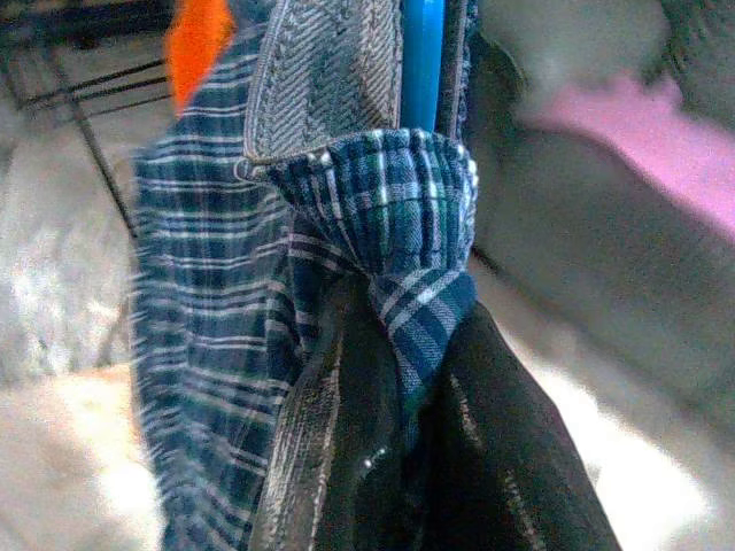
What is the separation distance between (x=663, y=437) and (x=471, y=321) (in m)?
1.061

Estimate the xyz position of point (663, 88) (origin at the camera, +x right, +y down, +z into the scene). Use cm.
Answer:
(61.7, -39.2, 96.7)

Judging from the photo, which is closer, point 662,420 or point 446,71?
point 446,71

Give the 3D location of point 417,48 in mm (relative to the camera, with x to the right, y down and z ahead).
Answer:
(9, -44, 90)

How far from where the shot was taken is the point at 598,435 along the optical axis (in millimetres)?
892

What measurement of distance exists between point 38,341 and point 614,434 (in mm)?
1129

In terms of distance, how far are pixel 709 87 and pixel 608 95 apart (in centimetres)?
26.9

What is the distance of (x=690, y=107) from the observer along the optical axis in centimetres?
98.4

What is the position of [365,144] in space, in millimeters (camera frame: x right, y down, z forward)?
(-1, -19, 68)

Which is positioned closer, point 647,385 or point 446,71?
point 446,71

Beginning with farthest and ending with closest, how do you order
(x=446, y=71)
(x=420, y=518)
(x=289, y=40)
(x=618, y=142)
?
1. (x=618, y=142)
2. (x=289, y=40)
3. (x=446, y=71)
4. (x=420, y=518)

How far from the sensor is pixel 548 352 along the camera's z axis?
3.289 feet

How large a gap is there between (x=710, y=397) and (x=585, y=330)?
0.802 feet

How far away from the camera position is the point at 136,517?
2.342 feet

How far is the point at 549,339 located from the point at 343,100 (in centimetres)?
102.7

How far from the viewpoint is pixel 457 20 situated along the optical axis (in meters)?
0.091

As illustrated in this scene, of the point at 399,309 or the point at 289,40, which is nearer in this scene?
the point at 399,309

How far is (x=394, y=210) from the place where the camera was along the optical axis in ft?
0.227

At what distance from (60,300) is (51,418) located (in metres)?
0.260

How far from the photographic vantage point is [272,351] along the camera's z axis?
10.5cm

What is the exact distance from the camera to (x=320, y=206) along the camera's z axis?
0.238 ft

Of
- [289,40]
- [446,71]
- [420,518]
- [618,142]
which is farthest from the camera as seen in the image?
[618,142]

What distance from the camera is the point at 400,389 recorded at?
64 millimetres
